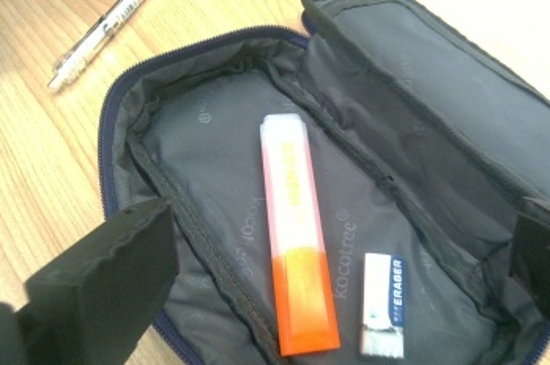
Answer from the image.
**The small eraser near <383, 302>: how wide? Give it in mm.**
The small eraser near <383, 302> is roughly 17 millimetres across.

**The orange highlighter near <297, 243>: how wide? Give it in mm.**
The orange highlighter near <297, 243> is roughly 24 millimetres across.

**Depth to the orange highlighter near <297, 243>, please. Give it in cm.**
In this image, the depth of the orange highlighter near <297, 243> is roughly 15.3 centimetres.

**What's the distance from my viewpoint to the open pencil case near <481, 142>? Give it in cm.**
In camera coordinates, the open pencil case near <481, 142> has a depth of 16.0 centimetres.

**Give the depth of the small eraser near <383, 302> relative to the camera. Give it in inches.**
The distance from the camera to the small eraser near <383, 302> is 5.8 inches.

